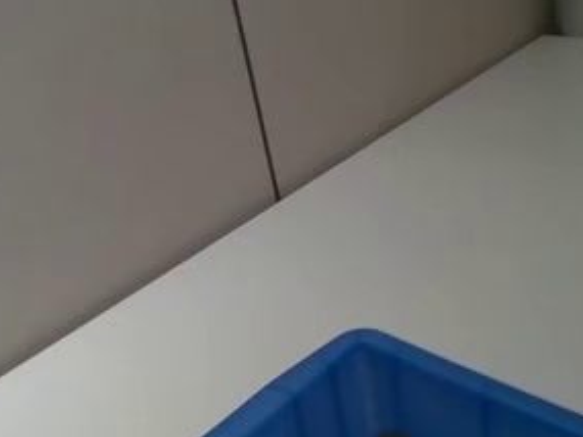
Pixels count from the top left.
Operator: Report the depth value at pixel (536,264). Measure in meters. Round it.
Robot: 0.52 m.
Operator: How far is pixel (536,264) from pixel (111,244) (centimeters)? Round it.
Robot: 28 cm.
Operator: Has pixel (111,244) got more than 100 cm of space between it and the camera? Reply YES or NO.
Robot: NO.
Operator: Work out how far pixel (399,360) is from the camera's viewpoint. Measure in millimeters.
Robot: 348 mm.
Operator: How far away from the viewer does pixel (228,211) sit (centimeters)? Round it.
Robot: 63 cm.
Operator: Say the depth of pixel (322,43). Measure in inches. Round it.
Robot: 26 in.
